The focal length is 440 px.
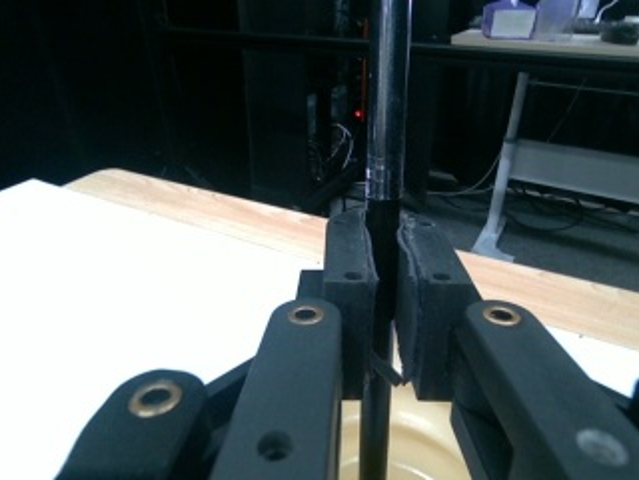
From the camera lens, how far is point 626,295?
33.8 centimetres

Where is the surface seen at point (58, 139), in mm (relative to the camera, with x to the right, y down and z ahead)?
(-725, -281, 1247)

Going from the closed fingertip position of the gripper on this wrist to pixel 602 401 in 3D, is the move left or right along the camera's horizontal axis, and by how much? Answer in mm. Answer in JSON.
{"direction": "right", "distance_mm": 20}

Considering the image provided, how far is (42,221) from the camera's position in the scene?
1.490 feet

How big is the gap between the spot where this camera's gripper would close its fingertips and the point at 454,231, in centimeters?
167.7

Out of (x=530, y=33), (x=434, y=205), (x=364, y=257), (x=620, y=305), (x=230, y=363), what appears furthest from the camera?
(x=434, y=205)

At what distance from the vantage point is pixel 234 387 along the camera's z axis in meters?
0.070

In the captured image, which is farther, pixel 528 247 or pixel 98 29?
pixel 528 247

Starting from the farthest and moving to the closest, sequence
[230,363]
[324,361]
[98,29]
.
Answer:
[98,29] > [230,363] > [324,361]

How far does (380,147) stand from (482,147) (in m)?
1.803

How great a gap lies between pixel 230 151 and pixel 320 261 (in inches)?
48.40

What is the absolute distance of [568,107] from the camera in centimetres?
133.7

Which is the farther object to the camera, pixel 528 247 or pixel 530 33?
pixel 528 247

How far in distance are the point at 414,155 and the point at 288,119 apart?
493mm

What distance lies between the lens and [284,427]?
5.1 cm

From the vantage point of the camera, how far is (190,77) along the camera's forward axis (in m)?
1.432

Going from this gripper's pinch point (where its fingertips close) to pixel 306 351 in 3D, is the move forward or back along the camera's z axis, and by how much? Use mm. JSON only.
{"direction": "back", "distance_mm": 47}

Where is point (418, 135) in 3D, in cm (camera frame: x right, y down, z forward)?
(36.5, -38.6, 158.1)

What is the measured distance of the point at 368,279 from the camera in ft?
0.264

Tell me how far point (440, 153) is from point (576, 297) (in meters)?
1.601

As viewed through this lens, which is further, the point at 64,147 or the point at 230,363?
the point at 64,147

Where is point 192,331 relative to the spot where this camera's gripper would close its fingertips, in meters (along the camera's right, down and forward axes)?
(-0.103, 0.057, 0.195)

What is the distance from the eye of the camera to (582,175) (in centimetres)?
138.4

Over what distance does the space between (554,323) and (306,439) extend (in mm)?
320

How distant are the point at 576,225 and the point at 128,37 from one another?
1724mm

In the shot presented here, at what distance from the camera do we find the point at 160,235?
1.388ft

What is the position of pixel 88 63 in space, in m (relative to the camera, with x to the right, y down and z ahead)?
(-0.637, -0.490, 1.233)
